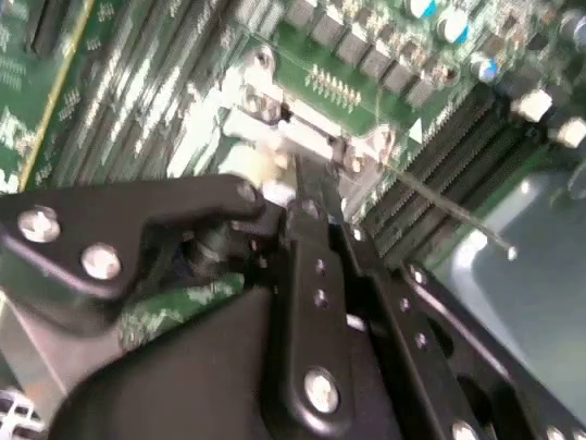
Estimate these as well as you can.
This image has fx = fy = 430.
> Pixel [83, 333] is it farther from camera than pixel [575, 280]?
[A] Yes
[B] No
B
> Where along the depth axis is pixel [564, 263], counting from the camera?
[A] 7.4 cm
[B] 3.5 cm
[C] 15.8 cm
C
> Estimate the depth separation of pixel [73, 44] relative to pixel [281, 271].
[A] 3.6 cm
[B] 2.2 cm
B
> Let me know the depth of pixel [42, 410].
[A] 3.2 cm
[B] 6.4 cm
B
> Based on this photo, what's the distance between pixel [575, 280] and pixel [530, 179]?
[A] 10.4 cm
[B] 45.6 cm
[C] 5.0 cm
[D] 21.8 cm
C
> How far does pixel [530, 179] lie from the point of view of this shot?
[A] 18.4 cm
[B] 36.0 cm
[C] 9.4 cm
A
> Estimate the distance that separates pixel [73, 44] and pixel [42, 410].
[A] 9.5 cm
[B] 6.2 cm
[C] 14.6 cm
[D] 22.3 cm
A
